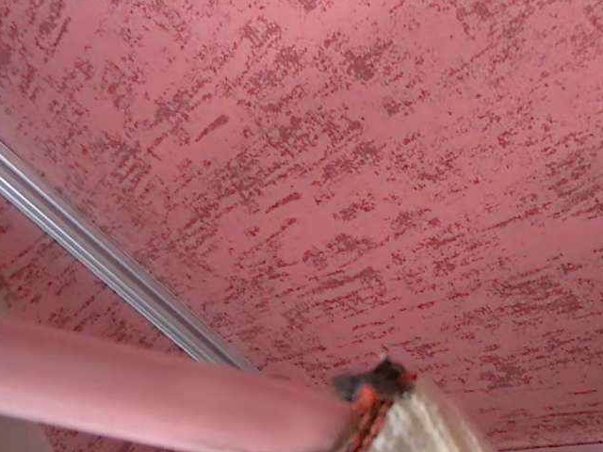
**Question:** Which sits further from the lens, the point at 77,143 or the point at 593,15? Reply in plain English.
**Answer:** The point at 77,143 is the more distant one.

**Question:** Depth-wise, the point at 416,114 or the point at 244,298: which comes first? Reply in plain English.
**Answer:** That would be the point at 416,114.

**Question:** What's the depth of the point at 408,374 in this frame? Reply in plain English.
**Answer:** It's about 10.1 cm away.

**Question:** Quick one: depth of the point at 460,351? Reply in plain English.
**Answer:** It's 66.1 cm away.

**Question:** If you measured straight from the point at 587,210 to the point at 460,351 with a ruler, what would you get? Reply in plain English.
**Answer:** Close to 26.4 cm.

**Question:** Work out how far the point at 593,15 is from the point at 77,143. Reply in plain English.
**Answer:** 59.8 cm or so.

